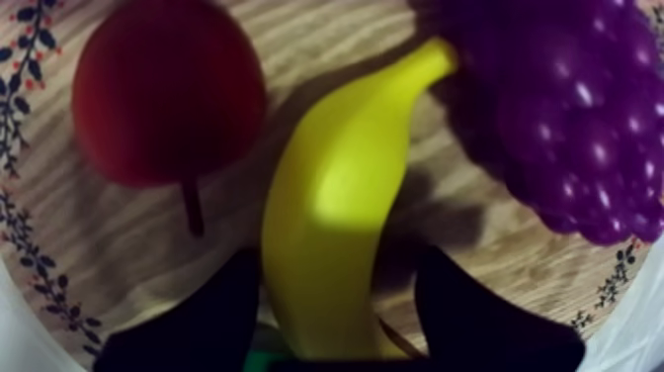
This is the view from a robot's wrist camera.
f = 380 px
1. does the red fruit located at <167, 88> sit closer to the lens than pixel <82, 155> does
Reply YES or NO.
YES.
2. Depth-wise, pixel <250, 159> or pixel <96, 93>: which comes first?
pixel <96, 93>
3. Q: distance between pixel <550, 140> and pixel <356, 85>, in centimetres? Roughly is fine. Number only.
5
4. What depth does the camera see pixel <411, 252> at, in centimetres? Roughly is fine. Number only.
15
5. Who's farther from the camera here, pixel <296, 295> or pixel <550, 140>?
pixel <296, 295>
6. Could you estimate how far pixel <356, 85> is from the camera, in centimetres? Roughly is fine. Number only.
10
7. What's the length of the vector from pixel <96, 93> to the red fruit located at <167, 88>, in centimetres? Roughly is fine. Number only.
2
